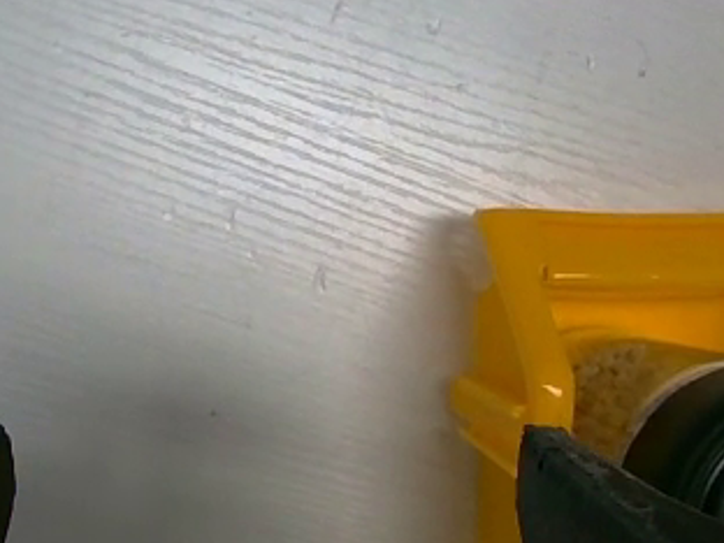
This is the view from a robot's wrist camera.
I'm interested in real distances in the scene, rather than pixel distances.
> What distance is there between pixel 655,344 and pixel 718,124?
9 cm.
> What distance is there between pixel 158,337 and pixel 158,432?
3 cm.
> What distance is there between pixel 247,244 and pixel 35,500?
10 cm.
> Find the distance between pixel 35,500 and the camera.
26 cm.
